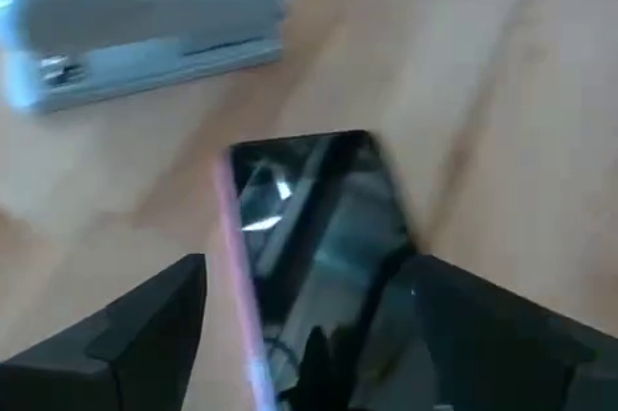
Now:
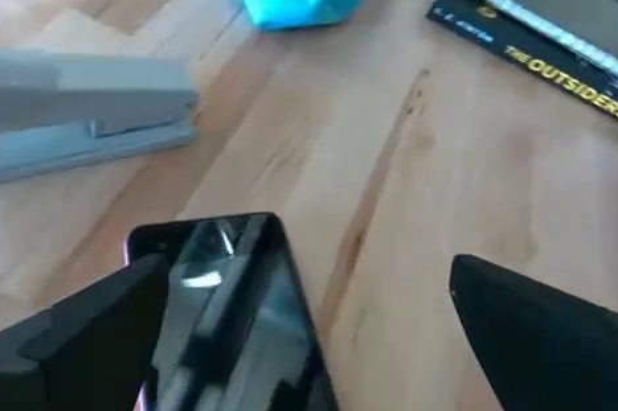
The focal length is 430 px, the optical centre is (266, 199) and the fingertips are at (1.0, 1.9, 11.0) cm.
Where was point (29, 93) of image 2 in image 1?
[125, 0]
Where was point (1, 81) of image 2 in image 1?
out of view
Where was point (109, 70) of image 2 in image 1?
out of view
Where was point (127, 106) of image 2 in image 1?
[218, 15]
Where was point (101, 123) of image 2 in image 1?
[190, 39]
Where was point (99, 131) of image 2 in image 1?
[188, 48]
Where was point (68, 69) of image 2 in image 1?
out of view
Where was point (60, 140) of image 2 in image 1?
[150, 58]
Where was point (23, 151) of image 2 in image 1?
[114, 69]
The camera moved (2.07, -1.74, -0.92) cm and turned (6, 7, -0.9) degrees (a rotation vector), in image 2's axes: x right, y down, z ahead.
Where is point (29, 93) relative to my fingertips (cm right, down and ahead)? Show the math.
Match in image 1: (125, 0)
Lens distortion: small
With the camera's turn undone = (125, 0) rotated by (-6, -7, 0.9) degrees = (75, 42)
Shift in y = 42 - 93 = -51 px
Pixels from centre = 42 - 199 = -157 px
Depth = (focal length * move down - pixels from centre * move ahead) / shift = (430 * (-1.74) - (-157) * (-0.92)) / (-51) = (-748.2 - 144.44) / (-51) = -892.64 / (-51) = 17.5 cm
Right of the camera = (x - centre x) * depth / focal length = (29 - 266) * 17.5 / 430 = -9.6 cm
Down from the camera = (y - centre y) * depth / focal length = (93 - 199) * 17.5 / 430 = -4.3 cm
Offset = (right, down, depth) - fingertips = (-9.6, -4.3, 17.5) - (1.0, 1.9, 11.0) = (-10.6, -6.2, 6.5) cm
Between the fingers? no
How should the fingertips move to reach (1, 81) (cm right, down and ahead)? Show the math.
Match in image 1: out of view, so can't triangulate
Depth by eye: about 16.4 cm
Right of the camera = (x - centre x) * depth / focal length = (1 - 266) * 16.4 / 430 = -10.1 cm
Down from the camera = (y - centre y) * depth / focal length = (81 - 199) * 16.4 / 430 = -4.5 cm
Offset = (right, down, depth) - fingertips = (-10.1, -4.5, 16.4) - (1.0, 1.9, 11.0) = (-11.1, -6.4, 5.4) cm
Between the fingers? no
